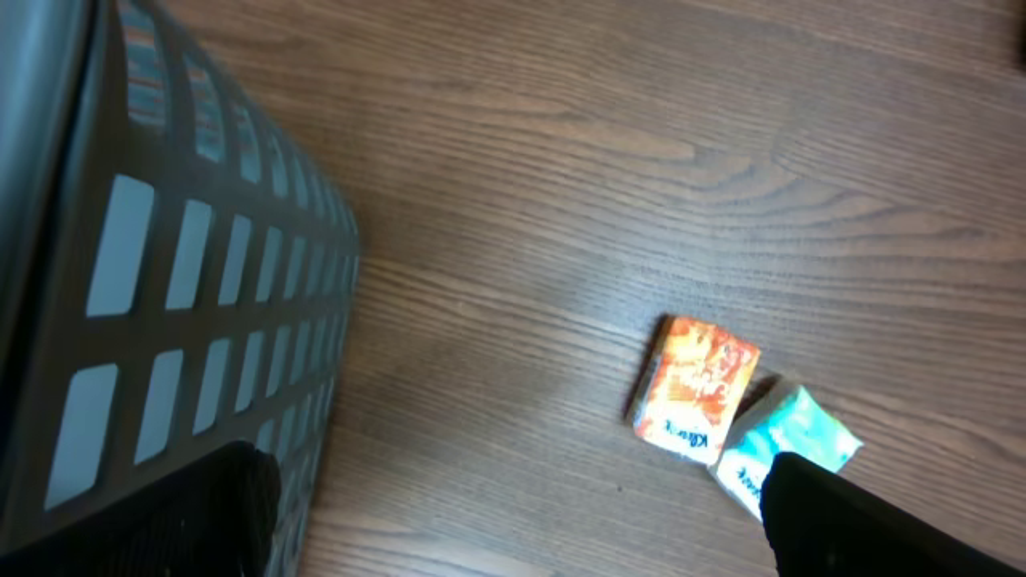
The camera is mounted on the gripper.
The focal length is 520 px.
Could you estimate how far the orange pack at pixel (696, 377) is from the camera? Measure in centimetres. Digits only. 30.3
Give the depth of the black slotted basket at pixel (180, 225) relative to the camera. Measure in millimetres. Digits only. 118
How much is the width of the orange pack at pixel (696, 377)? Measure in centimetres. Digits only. 5.4
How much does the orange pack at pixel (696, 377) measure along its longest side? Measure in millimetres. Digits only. 78
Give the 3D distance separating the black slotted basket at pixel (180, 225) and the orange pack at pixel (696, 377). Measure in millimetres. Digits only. 268
